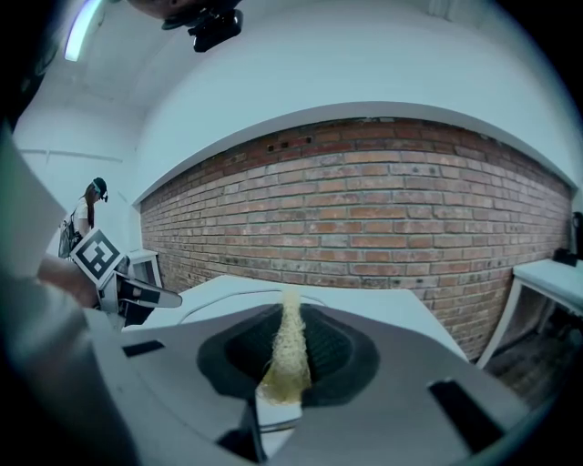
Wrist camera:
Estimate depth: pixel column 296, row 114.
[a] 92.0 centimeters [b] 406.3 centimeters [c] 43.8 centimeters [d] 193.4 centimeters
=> [c] 43.8 centimeters
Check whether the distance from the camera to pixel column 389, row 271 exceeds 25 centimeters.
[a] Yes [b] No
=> [a] Yes
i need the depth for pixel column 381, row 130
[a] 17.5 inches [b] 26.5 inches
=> [a] 17.5 inches
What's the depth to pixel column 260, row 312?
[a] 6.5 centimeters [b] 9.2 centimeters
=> [b] 9.2 centimeters
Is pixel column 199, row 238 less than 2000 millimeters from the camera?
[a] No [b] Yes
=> [b] Yes
